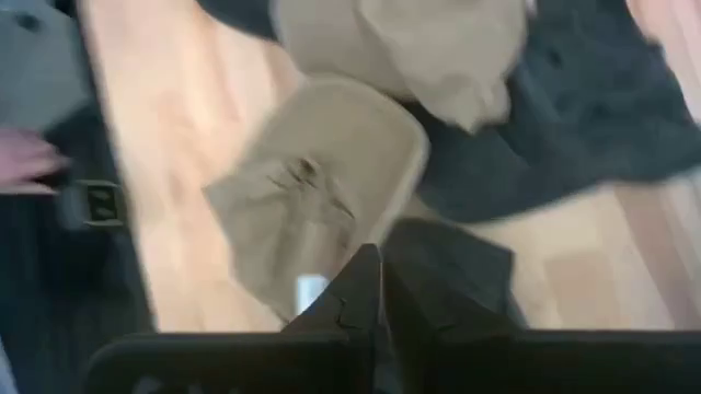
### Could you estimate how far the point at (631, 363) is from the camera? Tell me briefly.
Around 3.4 cm.

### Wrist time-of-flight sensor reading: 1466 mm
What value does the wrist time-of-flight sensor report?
1466 mm

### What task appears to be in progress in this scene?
Handling or sorting caps

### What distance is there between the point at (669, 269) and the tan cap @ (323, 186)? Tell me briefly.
Just about 28.1 cm.

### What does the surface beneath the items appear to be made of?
Light-coloured wood

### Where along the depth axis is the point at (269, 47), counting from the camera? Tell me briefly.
34.4 cm or so.

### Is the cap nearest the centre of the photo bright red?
No, the cap nearest the centre is tan.

